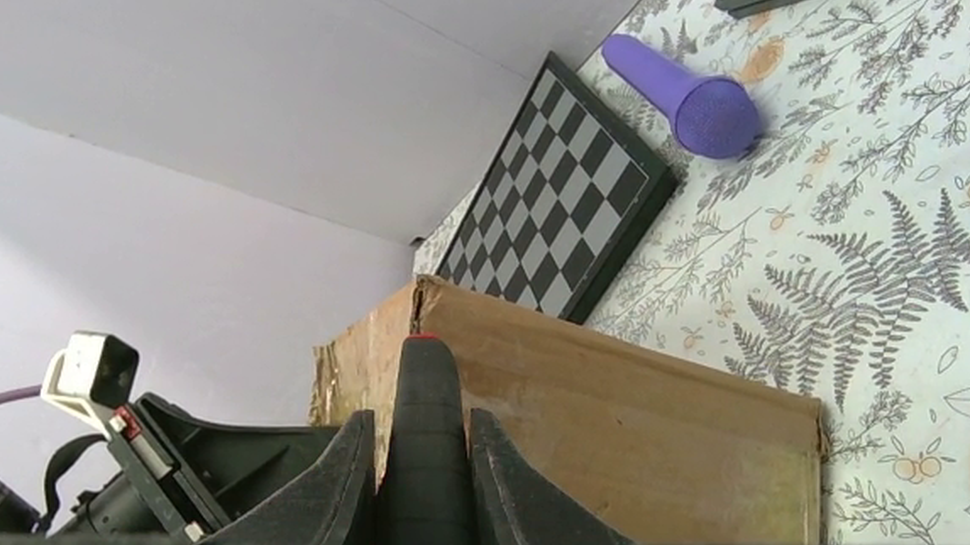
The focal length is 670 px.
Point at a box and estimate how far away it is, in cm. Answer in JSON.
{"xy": [679, 452], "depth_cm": 28.0}
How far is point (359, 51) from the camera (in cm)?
73.3
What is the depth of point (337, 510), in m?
0.091
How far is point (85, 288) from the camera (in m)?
0.857
